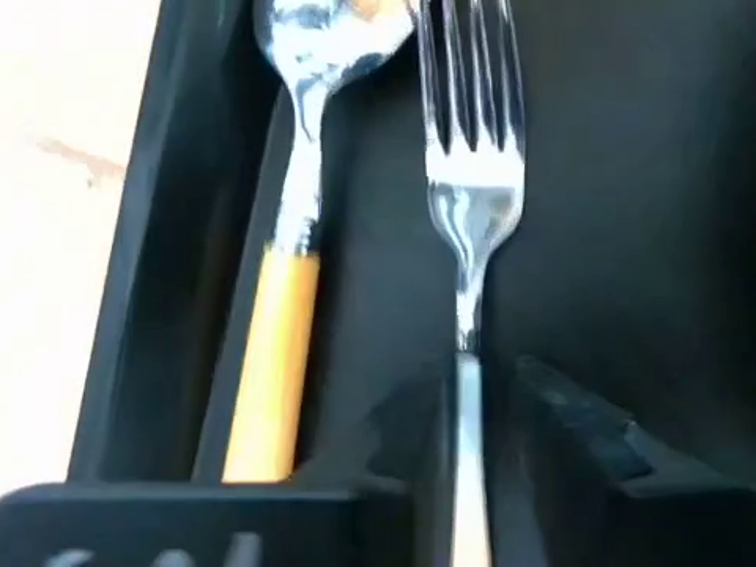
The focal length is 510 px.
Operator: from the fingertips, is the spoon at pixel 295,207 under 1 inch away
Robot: no
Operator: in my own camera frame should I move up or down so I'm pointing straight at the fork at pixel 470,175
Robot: up
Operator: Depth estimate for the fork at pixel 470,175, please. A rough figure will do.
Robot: 4 inches
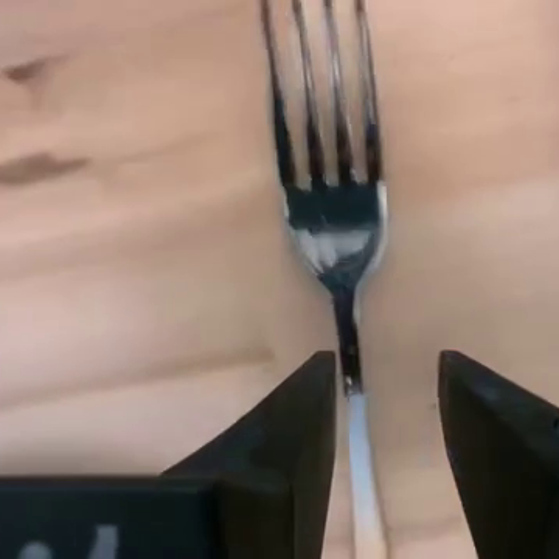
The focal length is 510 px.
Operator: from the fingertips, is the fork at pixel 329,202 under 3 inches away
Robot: yes
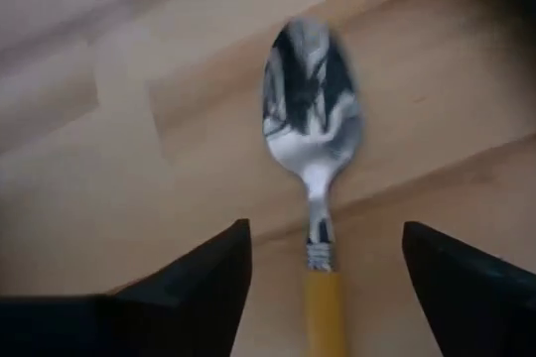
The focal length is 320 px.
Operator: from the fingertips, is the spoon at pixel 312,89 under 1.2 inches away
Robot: no
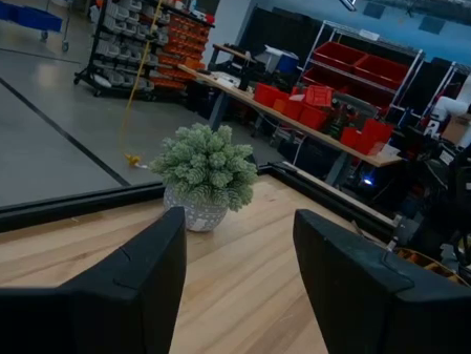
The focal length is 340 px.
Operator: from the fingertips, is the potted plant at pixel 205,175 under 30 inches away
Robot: yes
